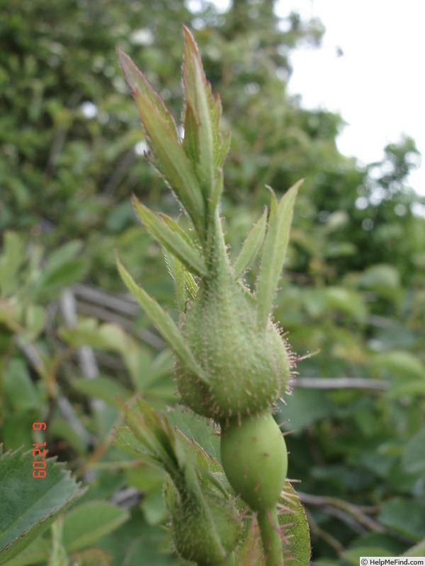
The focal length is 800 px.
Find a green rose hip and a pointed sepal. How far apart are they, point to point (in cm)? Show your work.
Green rose hip: pixel (255, 460), depth ≈ 9.8 cm
Pointed sepal: pixel (164, 142), depth ≈ 9.8 cm
Difference across the image ≈ 4.1 cm
Depth difference = 9.8 - 9.8 = 0.0 cm
Distance = sqrt(difference across the image^2 + depth difference^2) = sqrt(4.1^2 + 0.0^2) = 4.1 cm
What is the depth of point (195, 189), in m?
0.10
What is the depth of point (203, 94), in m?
0.10
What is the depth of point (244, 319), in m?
0.10
